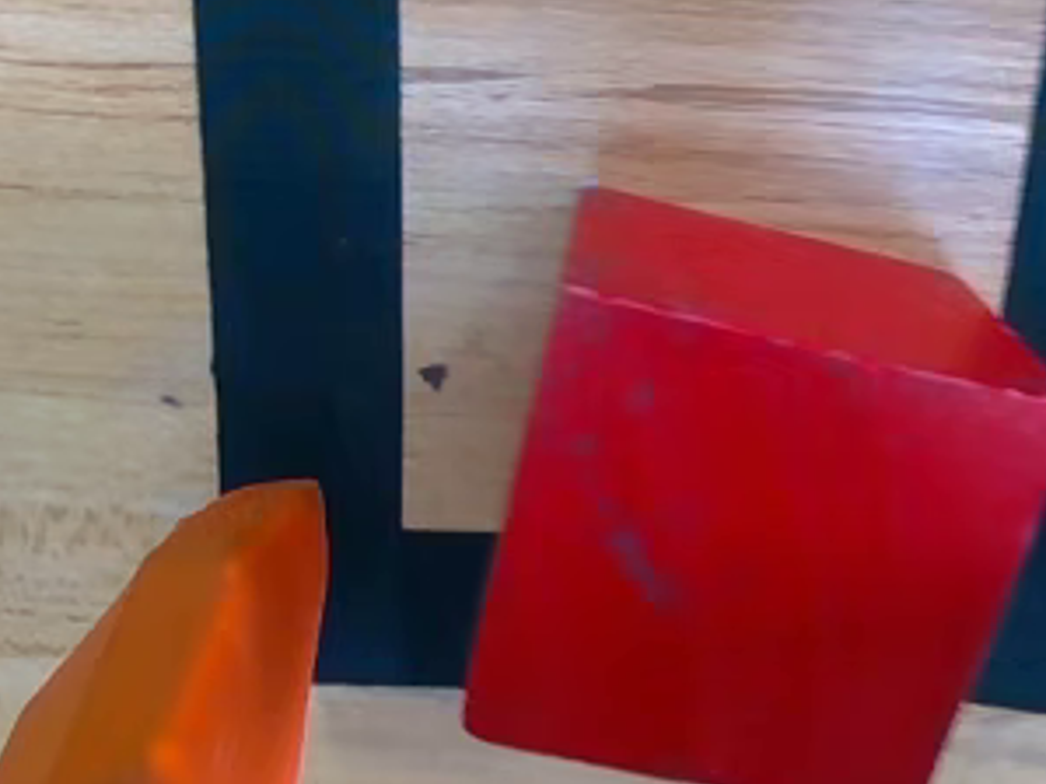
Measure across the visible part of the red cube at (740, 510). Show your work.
Actual span ~ 3.9 cm
Edge pixels: (522, 458), (1016, 576)
Apparent span = sqrt((1016 - 522)**2 + (576 - 458)**2) = 508 px
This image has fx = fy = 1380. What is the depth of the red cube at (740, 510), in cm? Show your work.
Distance from the camera = focal length * actual span / apparent span = 1380 * 3.9 / 508 = 10.6 cm
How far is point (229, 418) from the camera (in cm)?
14.7
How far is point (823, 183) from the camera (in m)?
0.138
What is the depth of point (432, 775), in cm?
16.3
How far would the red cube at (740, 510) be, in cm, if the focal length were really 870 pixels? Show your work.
Distance from the camera = focal length * actual span / apparent span = 870 * 3.9 / 508 = 6.7 cm
